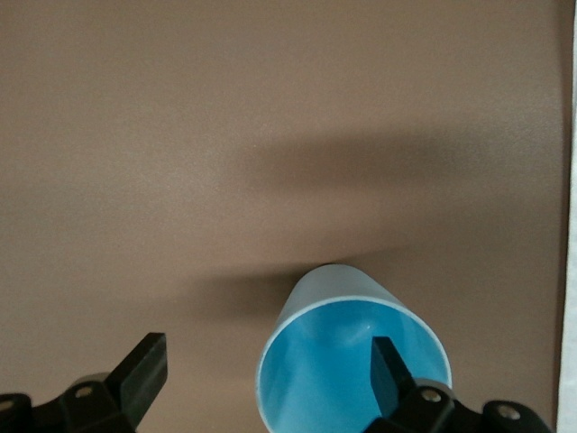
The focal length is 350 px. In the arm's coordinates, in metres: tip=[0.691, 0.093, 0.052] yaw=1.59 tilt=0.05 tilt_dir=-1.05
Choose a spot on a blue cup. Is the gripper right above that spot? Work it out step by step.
Blue cup: pixel (313, 372)
Spot straight below the gripper: (269, 352)
Gap right in the picture ~ 0.021 m
Gap up in the picture ~ -0.025 m
Picture right, in the arm's axes = (cos(yaw), sin(yaw)) = (cos(1.59), sin(1.59)) = (-0.019, 1.000)
Picture up, in the arm's axes = (-sin(yaw), cos(yaw)) = (-1.000, -0.019)
Move = gap right * picture right + gap up * picture up = 0.021 * (-0.019, 1.000) + (-0.025) * (-1.000, -0.019) = (0.025, 0.021) m
Target = tip + move = (0.691, 0.093) + (0.025, 0.021) = (0.716, 0.114) m
Distance to move = sqrt(0.025**2 + 0.021**2) = 0.033 m
Lined up (within 0.02 m)? 0.033 >= 0.02, so no
